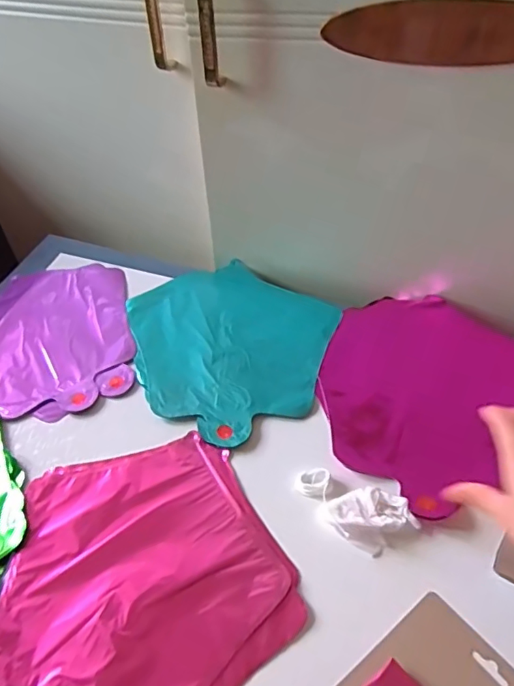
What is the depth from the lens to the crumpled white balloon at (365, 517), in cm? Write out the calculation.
Opposite edges: (304, 471), (399, 533)
Real size across the view ~ 9.6 cm
Apparent size = sqrt((399 - 304)**2 + (533 - 471)**2) = 113 px
Focal length ~ 540 px
Distance = focal length * real size / apparent size = 540 * 9.6 / 113 = 45.9 cm
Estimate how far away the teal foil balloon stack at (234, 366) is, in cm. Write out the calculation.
Opposite edges: (126, 311), (342, 311)
Real size across the view ~ 24.6 cm
Apparent size = 342 - 126 = 216 px
Distance = focal length * real size / apparent size = 540 * 24.6 / 216 = 61.5 cm
